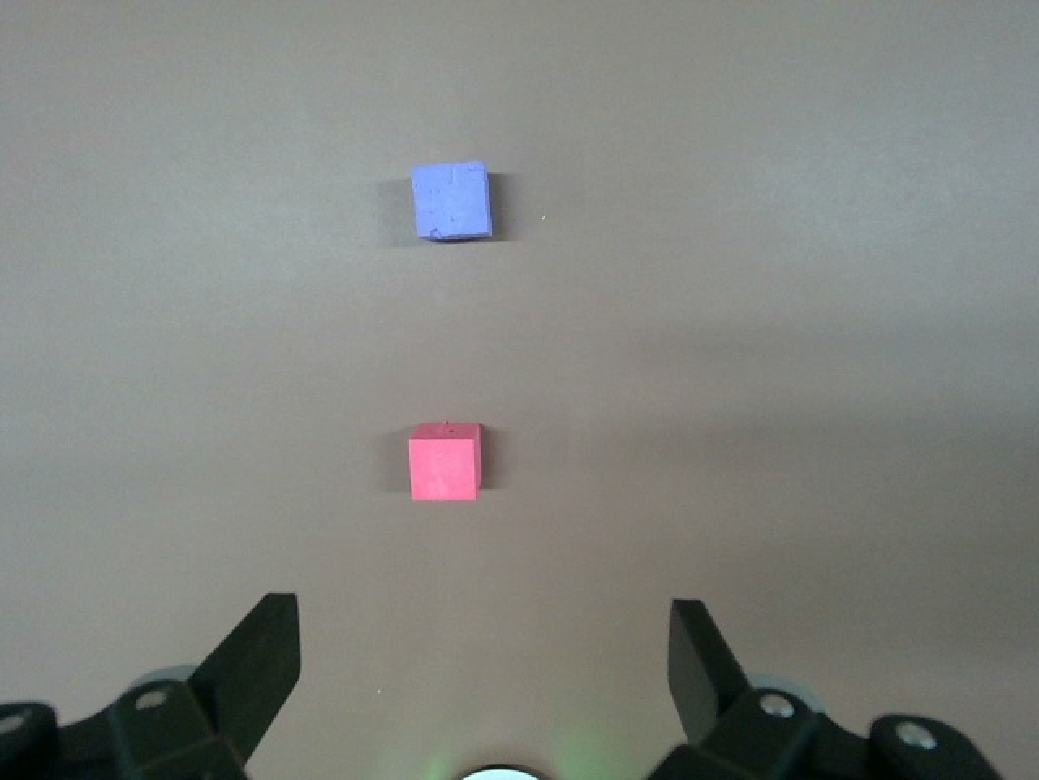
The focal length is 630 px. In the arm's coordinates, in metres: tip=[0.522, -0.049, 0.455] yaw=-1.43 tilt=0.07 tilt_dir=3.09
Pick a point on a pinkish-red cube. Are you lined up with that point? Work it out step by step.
Pinkish-red cube: pixel (444, 462)
Going straight down, the gripper lands at: (520, 386)
Offset right in the picture ~ -0.070 m
Offset up in the picture ~ -0.061 m
Picture right, in the arm's axes = (cos(yaw), sin(yaw)) = (cos(-1.43), sin(-1.43)) = (0.140, -0.990)
Picture up, in the arm's axes = (-sin(yaw), cos(yaw)) = (0.990, 0.140)
Move = offset right * picture right + offset up * picture up = -0.070 * (0.140, -0.990) + (-0.061) * (0.990, 0.140) = (-0.070, 0.061) m
New position = tip + move = (0.522, -0.049) + (-0.070, 0.061) = (0.452, 0.012) m
Distance to move = sqrt((-0.070)**2 + 0.061**2) = 0.093 m
Lined up (within 0.02 m)? 0.093 >= 0.02, so no
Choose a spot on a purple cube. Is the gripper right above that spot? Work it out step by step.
Purple cube: pixel (450, 200)
Going straight down, the gripper lands at: (520, 386)
Offset right in the picture ~ -0.055 m
Offset up in the picture ~ 0.168 m
Picture right, in the arm's axes = (cos(yaw), sin(yaw)) = (cos(-1.43), sin(-1.43)) = (0.140, -0.990)
Picture up, in the arm's axes = (-sin(yaw), cos(yaw)) = (0.990, 0.140)
Move = offset right * picture right + offset up * picture up = -0.055 * (0.140, -0.990) + 0.168 * (0.990, 0.140) = (0.159, 0.078) m
New position = tip + move = (0.522, -0.049) + (0.159, 0.078) = (0.681, 0.029) m
Distance to move = sqrt(0.159**2 + 0.078**2) = 0.177 m
Lined up (within 0.02 m)? 0.177 >= 0.02, so no
